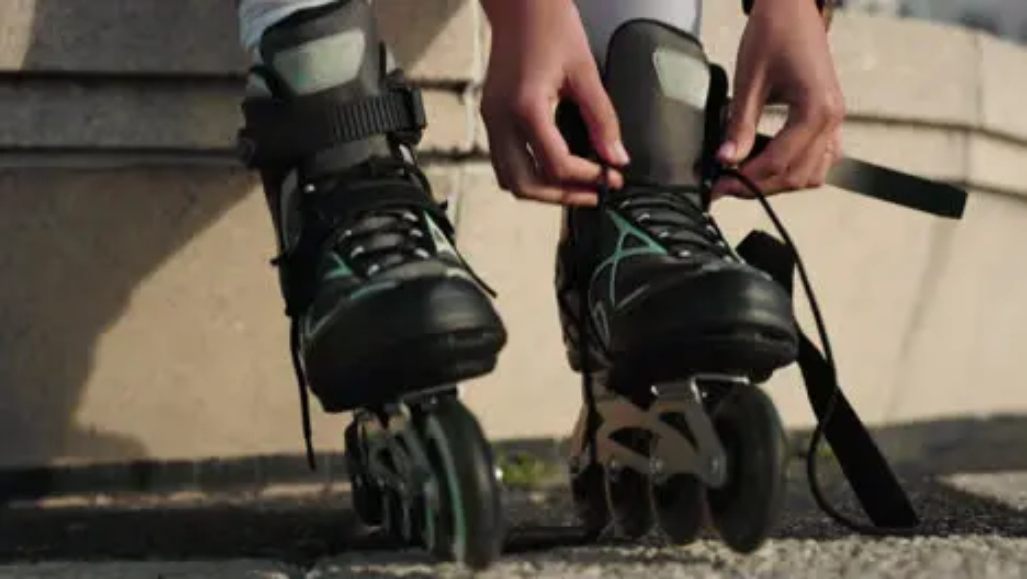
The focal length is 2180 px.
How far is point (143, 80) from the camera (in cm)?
154.7
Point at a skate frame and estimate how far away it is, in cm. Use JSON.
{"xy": [652, 422], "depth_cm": 120.6}
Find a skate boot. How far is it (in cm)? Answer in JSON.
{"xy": [668, 321], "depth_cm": 116.4}
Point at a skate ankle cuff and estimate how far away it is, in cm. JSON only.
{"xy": [325, 126], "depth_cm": 121.3}
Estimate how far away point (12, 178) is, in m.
1.537
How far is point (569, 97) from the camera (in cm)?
124.4
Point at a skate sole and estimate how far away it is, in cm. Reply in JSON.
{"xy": [404, 369], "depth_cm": 111.1}
